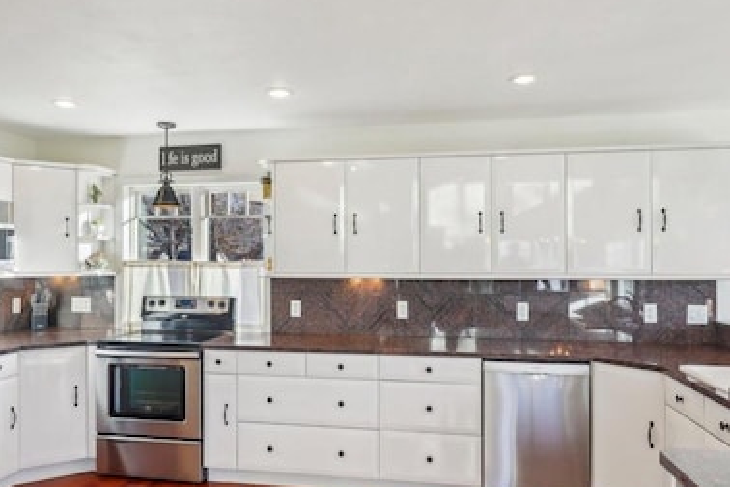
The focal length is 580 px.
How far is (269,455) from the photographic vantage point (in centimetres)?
350

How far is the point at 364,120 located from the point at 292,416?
6.63ft

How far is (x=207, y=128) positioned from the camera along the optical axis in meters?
4.15

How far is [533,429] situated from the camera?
3292 millimetres

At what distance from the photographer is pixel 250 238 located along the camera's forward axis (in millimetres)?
4273

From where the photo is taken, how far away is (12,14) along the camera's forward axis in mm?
2223

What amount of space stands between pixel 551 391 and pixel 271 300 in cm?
202

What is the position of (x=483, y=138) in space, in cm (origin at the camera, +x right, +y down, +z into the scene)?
(81, -71, 406)

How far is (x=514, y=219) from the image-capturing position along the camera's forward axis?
12.1 ft

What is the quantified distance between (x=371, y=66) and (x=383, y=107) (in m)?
0.76

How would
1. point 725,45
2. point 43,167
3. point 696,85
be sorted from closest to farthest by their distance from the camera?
1. point 725,45
2. point 696,85
3. point 43,167

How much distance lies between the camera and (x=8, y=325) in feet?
13.1

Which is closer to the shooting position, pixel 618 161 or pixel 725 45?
pixel 725 45

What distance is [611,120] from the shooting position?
395 cm

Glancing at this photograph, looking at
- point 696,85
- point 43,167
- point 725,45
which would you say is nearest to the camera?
point 725,45

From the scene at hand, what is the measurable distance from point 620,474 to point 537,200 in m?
1.63

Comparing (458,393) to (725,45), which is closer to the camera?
(725,45)

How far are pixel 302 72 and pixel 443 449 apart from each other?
2.27 meters

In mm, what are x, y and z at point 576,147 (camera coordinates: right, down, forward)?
(1311, -588, 3722)

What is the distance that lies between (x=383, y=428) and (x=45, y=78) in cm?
271

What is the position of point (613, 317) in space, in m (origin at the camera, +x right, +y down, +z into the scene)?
(1.60, 0.49, 3.82)

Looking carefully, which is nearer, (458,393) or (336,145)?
(458,393)

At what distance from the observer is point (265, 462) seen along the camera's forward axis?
350 cm
